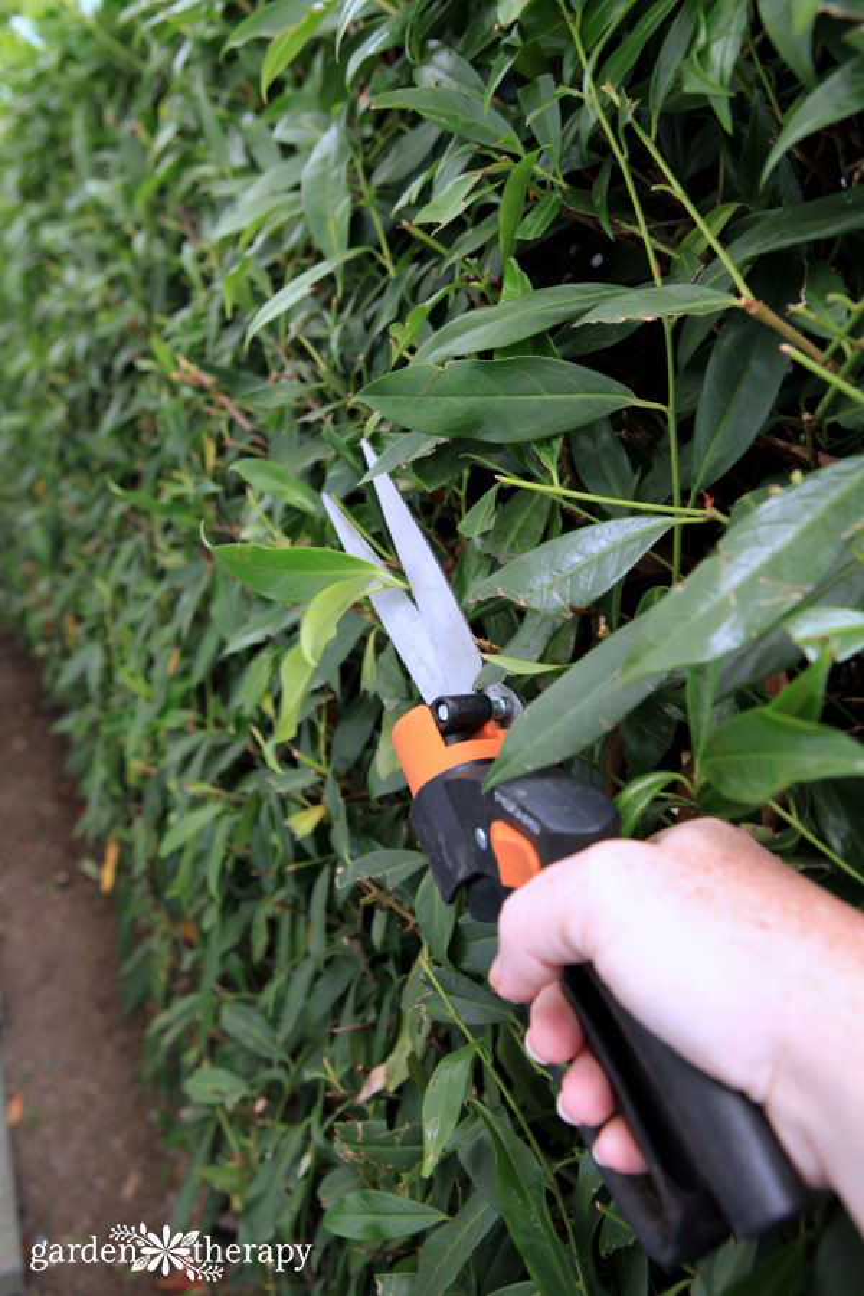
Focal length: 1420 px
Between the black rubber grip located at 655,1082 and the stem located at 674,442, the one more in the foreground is the black rubber grip.
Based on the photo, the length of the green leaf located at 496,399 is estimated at 10.4 cm.
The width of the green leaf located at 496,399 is 2.8 cm.
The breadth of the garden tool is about 5.1 cm.
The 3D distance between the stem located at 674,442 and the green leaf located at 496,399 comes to 6.7 cm.
